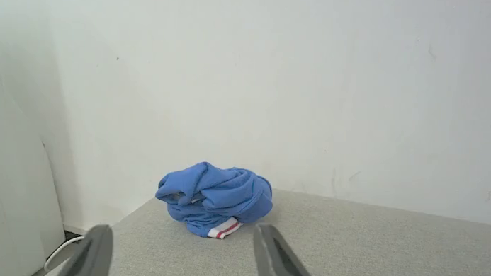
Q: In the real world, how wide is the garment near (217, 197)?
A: About 9.1 cm
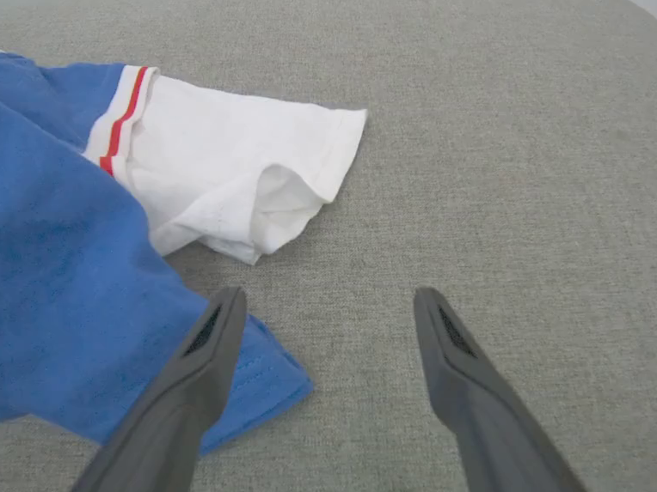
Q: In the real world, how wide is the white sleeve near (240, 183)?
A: About 10.2 cm
